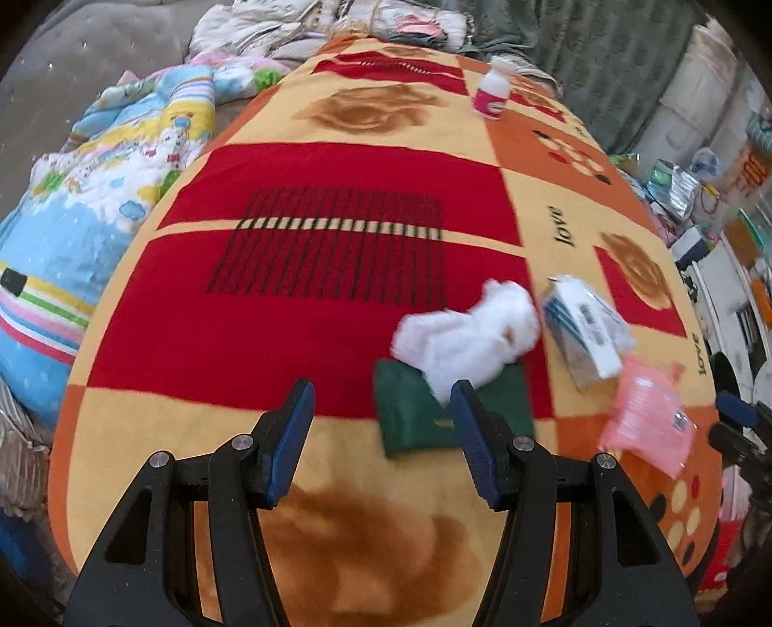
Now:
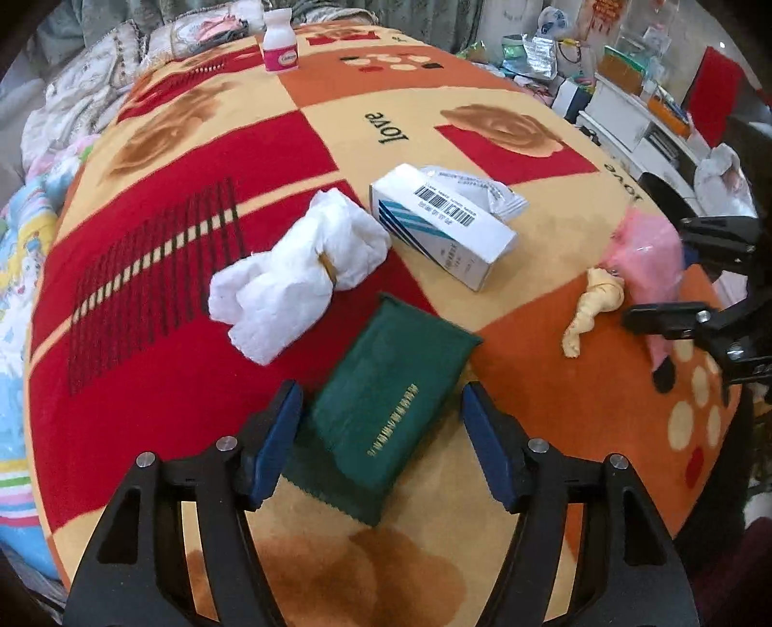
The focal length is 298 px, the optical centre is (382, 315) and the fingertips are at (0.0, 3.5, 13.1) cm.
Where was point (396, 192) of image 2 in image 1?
[567, 298]
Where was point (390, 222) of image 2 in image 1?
[552, 315]
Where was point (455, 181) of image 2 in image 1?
[601, 308]
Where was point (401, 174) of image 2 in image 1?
[574, 286]
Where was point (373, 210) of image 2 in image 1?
[544, 298]
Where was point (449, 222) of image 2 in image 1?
[590, 338]
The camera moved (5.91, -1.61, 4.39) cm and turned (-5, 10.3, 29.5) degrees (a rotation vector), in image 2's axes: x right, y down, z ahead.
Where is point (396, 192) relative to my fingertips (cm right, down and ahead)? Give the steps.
Match in image 1: (567, 298)
Lens distortion: too large to triangulate
Estimated depth: about 13.5 cm
Right of the camera: about 0.7 cm
Down from the camera: about -5.9 cm
From the fingertips = (right, down, depth) - fingertips = (0.7, -5.9, 13.5) - (0.0, 3.5, 13.1) = (0.7, -9.4, 0.4) cm
If I closed now, would that point be between the fingertips? no
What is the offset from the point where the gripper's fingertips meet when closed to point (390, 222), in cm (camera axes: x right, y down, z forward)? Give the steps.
Match in image 1: (552, 315)
Lens distortion: too large to triangulate
Estimated depth: about 15.1 cm
Right of the camera: about 0.4 cm
Down from the camera: about -4.9 cm
From the fingertips = (right, down, depth) - fingertips = (0.4, -4.9, 15.1) - (0.0, 3.5, 13.1) = (0.4, -8.4, 2.0) cm
If I closed now, would that point be between the fingertips? no
